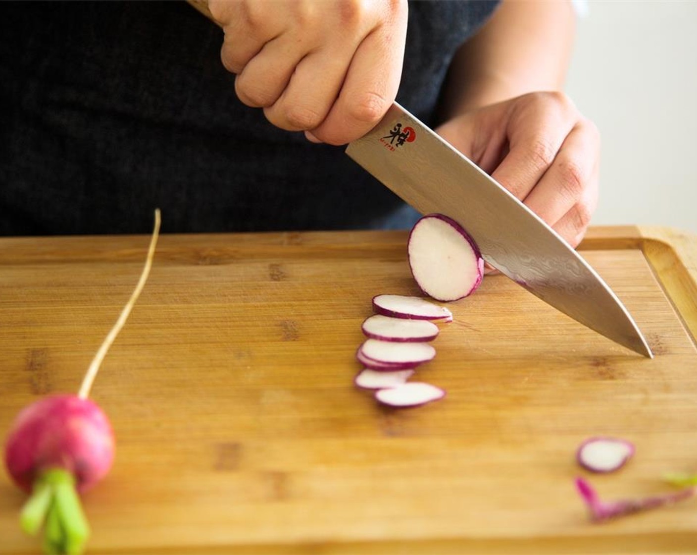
**Distance of pixel (426, 281) from the lens?**
0.684 metres

**The chef's knife is how far from the camera?**
0.655 metres

**Pixel (177, 42) — depth?**
0.770 metres

**At what distance from the camera does the radish slice located at (444, 258) appear?**
0.677 metres

**please estimate depth for pixel (462, 28)**
0.795 metres

